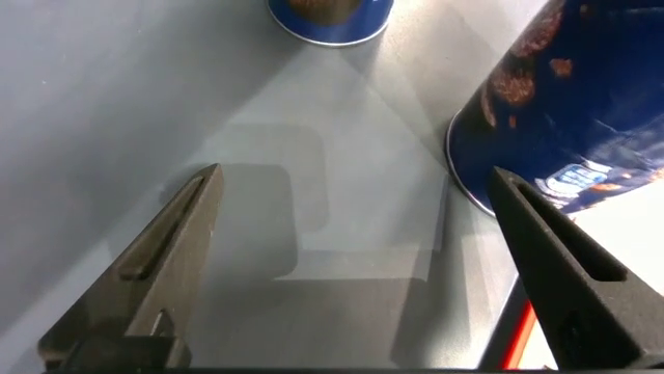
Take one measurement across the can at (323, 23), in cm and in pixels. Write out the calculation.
Actual size ≈ 5.2 cm
Edges: (278, 23), (386, 23)
Apparent size = 386 − 278 = 108 px
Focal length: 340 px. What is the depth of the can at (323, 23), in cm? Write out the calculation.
Depth = focal length × actual size / apparent size = 340 × 5.2 / 108 = 16.4 cm
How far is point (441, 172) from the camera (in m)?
0.138
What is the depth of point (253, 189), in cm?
12.9
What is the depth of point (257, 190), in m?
0.129
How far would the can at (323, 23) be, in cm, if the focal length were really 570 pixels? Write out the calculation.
Depth = focal length × actual size / apparent size = 570 × 5.2 / 108 = 27.4 cm
